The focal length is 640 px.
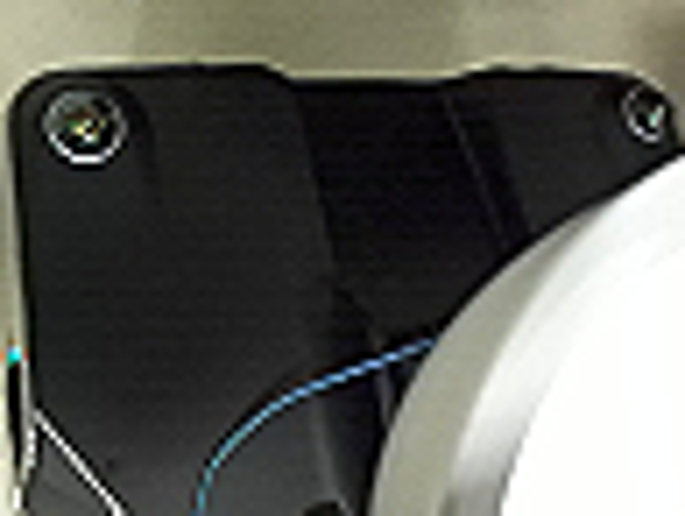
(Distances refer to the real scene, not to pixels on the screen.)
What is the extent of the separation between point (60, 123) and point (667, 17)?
1125mm

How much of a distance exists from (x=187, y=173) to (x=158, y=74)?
0.280ft

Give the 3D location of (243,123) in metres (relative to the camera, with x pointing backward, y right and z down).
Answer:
(-0.500, -0.079, -0.106)

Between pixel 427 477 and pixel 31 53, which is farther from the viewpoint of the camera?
pixel 31 53

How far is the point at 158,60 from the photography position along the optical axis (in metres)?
0.79

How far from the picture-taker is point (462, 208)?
606 mm

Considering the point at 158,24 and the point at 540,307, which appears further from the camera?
the point at 158,24

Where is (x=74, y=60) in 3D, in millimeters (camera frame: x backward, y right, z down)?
(-742, -325, -241)

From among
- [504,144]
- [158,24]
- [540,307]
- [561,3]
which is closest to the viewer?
[540,307]

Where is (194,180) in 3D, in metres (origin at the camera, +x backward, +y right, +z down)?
(-0.470, -0.111, -0.058)

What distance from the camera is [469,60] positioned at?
99.9 centimetres

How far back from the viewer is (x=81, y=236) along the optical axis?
427mm

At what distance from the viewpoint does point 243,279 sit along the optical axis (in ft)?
1.50

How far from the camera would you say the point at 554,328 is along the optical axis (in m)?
0.18

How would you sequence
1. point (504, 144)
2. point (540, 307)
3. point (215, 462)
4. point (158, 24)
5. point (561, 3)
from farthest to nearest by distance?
point (561, 3)
point (158, 24)
point (504, 144)
point (215, 462)
point (540, 307)

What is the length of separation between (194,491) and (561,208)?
1.322ft

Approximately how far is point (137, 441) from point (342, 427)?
0.14 metres

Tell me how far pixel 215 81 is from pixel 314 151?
108 millimetres

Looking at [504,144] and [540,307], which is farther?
[504,144]

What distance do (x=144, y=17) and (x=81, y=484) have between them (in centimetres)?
61.1

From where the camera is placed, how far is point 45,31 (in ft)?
2.41

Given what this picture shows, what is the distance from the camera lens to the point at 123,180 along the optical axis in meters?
0.45

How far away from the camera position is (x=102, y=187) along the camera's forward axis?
44.2 centimetres
